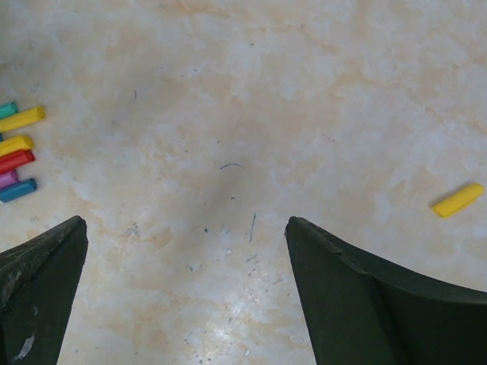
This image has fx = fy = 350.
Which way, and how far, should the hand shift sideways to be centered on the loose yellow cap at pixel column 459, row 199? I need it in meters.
right 0.217

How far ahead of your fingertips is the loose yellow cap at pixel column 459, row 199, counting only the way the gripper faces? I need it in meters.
0.084

